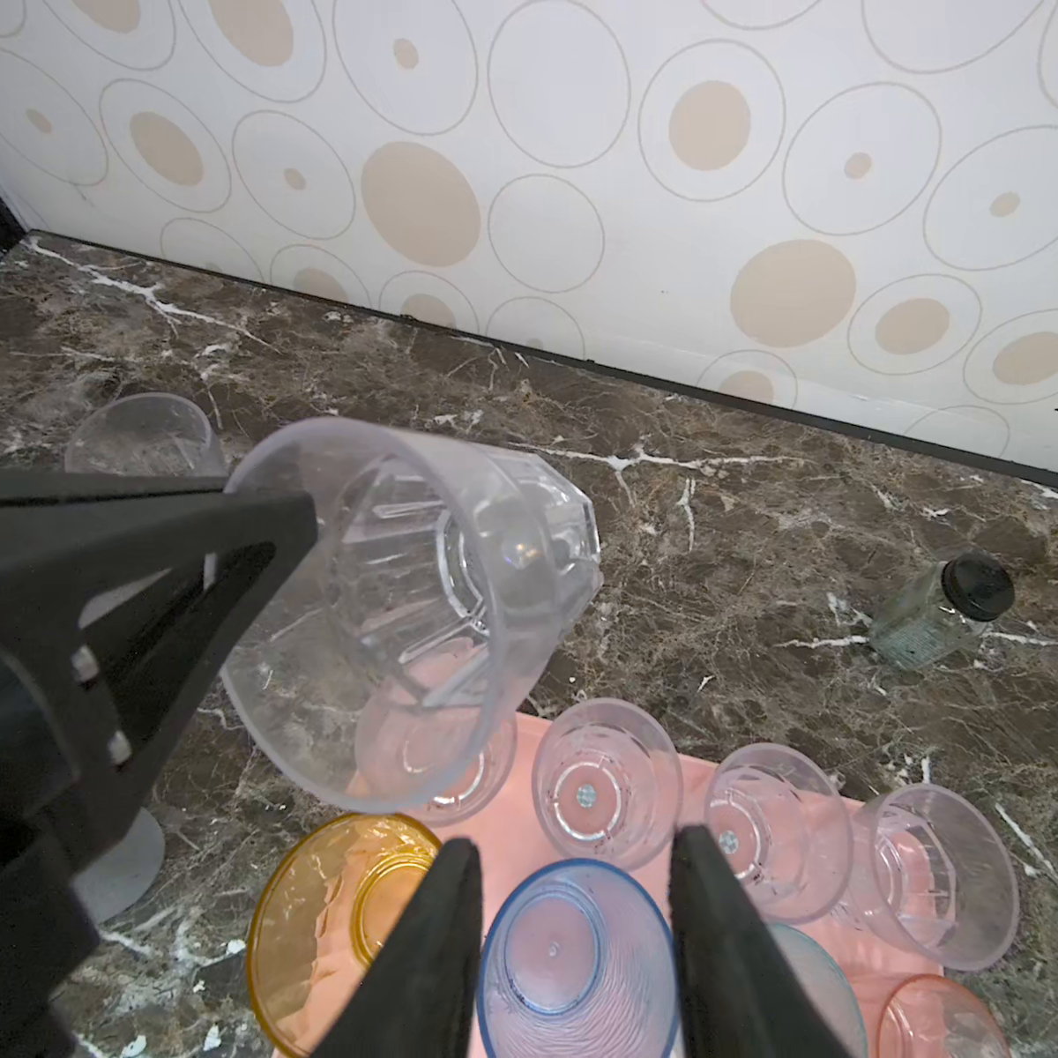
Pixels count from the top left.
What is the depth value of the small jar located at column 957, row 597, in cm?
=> Roughly 39.6 cm.
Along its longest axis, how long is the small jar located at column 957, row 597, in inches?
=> Estimated 4.3 in.
